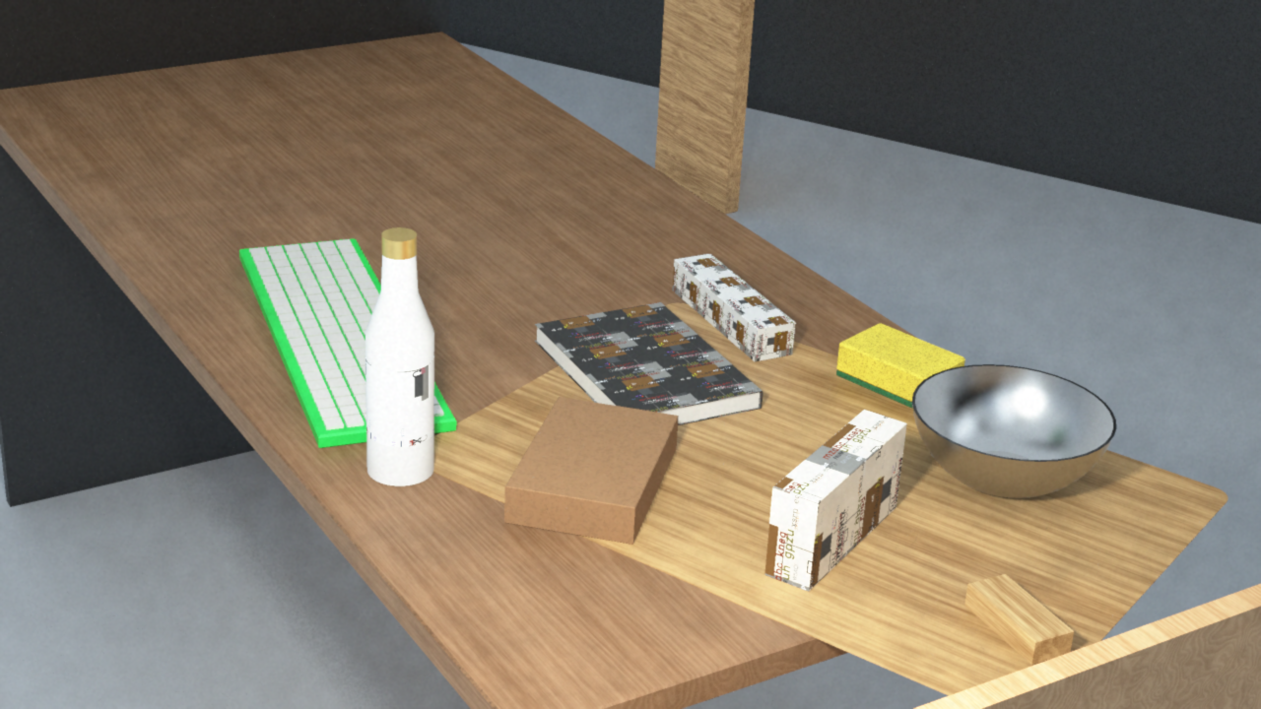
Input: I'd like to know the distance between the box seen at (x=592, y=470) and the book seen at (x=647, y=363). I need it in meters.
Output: Close to 0.25 m.
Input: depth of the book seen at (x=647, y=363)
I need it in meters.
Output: I'd say 1.94 m.
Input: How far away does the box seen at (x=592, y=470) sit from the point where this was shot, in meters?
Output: Somewhere near 1.72 m.
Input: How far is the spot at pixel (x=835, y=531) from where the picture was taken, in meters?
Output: Estimated at 1.64 m.
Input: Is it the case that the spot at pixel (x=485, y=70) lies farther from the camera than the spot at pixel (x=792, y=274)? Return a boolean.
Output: True
